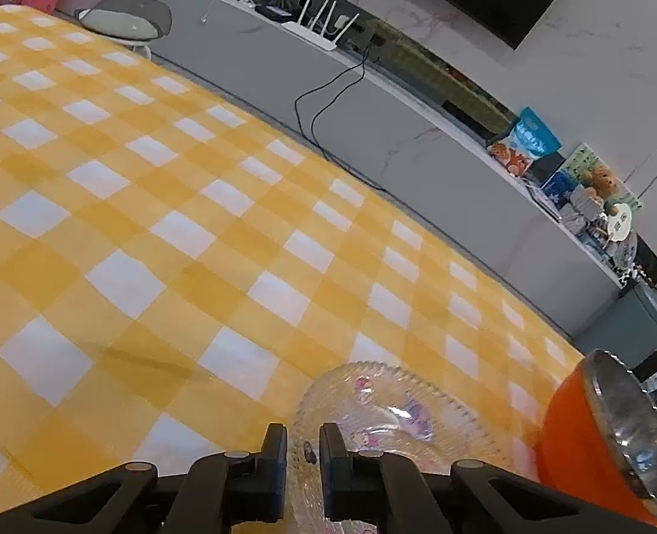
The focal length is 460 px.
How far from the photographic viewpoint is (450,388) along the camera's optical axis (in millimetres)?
258

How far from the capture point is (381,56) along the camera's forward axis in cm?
154.2

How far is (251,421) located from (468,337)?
0.632 ft

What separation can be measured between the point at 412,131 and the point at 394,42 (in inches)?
15.54

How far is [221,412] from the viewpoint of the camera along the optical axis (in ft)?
0.546

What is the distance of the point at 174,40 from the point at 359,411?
1623mm

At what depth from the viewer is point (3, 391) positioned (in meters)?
0.122

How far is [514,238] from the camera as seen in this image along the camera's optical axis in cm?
150.1

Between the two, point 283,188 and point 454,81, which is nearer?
point 283,188

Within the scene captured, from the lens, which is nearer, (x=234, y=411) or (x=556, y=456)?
(x=234, y=411)

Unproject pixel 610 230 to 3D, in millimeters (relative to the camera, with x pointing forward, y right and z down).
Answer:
(1511, 1084, -173)

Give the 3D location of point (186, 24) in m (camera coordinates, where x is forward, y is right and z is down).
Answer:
(1.385, -0.480, -0.869)

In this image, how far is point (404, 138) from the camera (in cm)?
143.7

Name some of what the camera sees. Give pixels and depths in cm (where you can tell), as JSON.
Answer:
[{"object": "clear glass plate", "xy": [385, 408]}, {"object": "yellow checked table", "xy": [62, 224], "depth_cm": 19.0}]

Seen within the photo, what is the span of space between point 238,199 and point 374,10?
59.15 inches

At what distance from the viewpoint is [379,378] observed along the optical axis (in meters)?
0.191

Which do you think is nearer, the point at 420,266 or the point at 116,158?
the point at 116,158

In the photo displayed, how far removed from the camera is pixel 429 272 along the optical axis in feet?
1.145
